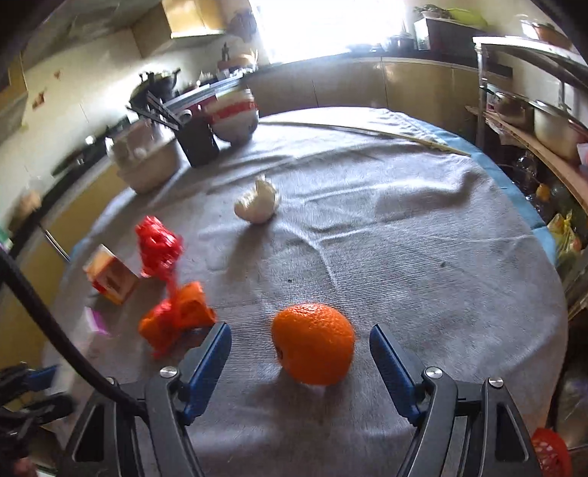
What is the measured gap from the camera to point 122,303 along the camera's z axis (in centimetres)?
22.0

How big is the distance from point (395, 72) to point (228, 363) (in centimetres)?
150.1

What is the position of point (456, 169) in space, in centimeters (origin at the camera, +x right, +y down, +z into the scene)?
(20.5, -9.5, 23.8)

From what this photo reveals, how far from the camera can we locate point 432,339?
12.2 centimetres

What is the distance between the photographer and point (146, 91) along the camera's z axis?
0.83 metres

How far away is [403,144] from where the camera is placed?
1.043 ft

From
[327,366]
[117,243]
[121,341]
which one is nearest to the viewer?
[327,366]

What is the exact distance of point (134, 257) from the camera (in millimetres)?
284

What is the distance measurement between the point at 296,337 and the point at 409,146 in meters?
0.33

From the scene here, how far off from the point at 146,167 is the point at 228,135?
193 millimetres

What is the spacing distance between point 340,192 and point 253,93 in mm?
1462

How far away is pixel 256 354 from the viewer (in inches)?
5.78

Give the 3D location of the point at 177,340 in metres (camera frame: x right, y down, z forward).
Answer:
(-0.099, 0.084, 0.166)

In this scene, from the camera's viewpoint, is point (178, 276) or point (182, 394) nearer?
point (182, 394)

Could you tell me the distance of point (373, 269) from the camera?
17.4 cm

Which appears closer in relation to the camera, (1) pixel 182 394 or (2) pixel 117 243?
(1) pixel 182 394

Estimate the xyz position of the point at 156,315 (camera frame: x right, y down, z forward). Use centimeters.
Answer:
(-11.2, 6.0, 15.9)

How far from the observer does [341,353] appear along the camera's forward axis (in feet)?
0.36

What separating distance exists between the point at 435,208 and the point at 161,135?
0.53m

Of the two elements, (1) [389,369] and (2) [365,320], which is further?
(2) [365,320]

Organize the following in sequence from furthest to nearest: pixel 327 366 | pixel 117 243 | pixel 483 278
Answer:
pixel 117 243 → pixel 483 278 → pixel 327 366

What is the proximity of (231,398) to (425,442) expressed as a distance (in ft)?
0.42

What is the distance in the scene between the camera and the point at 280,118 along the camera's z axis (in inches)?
22.39
